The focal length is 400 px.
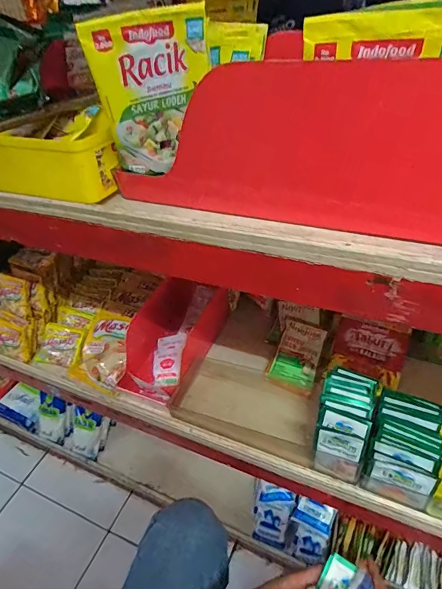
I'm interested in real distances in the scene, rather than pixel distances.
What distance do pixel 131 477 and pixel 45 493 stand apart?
272 millimetres

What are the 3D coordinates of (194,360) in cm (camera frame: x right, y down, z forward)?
(-4.7, 11.6, 70.7)

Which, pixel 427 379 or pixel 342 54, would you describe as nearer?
pixel 342 54

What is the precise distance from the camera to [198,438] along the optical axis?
64.4 centimetres

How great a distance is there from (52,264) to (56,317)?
0.118m

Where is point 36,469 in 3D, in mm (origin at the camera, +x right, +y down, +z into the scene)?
(-525, 498, 1136)

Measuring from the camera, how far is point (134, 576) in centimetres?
48.6

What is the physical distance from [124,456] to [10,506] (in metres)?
0.355

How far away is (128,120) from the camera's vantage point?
1.147ft

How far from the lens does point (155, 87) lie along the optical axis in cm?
32.9

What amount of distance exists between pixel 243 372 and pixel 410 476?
0.312 m

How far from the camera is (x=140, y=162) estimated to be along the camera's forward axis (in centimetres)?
37.6

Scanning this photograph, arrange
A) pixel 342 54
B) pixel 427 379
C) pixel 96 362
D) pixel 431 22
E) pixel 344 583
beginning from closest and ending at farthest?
pixel 431 22 → pixel 342 54 → pixel 344 583 → pixel 96 362 → pixel 427 379

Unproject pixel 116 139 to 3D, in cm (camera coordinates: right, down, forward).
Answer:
(-9.6, -14.3, 36.7)

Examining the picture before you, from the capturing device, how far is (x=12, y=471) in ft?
3.775

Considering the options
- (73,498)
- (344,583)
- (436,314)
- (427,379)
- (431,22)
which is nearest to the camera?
(431,22)

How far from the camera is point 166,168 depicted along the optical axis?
1.186 feet

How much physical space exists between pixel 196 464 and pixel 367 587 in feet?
1.975

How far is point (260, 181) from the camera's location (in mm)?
380

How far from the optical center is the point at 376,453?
0.520 m

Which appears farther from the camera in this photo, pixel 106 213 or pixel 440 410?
pixel 440 410

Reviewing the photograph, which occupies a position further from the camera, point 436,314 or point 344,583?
point 344,583

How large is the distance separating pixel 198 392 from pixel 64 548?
736 millimetres
